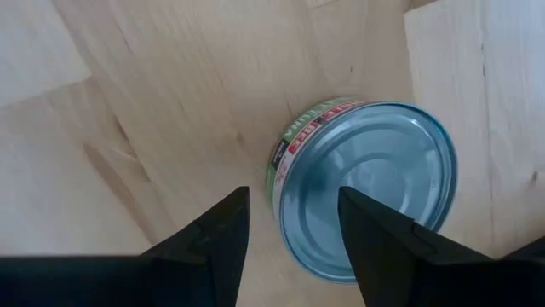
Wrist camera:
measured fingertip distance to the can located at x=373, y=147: 3.9 cm
